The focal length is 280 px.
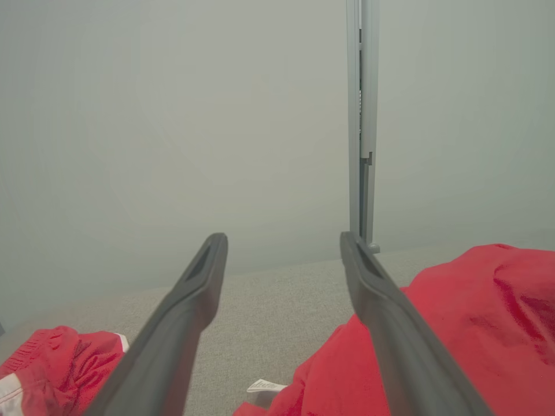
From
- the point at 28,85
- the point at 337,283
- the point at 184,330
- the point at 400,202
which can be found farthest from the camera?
the point at 400,202

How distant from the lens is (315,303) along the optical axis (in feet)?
1.170

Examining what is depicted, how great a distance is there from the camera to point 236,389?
9.76 inches

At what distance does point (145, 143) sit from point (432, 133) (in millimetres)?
696

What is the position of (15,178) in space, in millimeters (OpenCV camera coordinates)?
(-563, -63, 609)

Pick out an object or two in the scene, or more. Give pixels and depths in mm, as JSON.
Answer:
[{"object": "garment", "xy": [467, 323], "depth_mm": 225}]

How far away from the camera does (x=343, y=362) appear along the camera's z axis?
0.741ft

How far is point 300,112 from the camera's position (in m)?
0.665

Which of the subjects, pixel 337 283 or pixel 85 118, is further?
pixel 85 118

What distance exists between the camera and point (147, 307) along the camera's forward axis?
401 millimetres

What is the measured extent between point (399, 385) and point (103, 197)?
28.63 inches

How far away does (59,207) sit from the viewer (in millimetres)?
638

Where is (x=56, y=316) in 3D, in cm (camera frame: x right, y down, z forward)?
(-33.5, 16.5, 42.1)

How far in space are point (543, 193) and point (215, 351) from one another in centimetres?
102.8

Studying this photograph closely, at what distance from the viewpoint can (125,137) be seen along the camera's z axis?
623 millimetres

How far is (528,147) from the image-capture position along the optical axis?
75.7 cm

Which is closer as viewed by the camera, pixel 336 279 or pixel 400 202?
pixel 336 279

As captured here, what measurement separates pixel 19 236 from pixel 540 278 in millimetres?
922
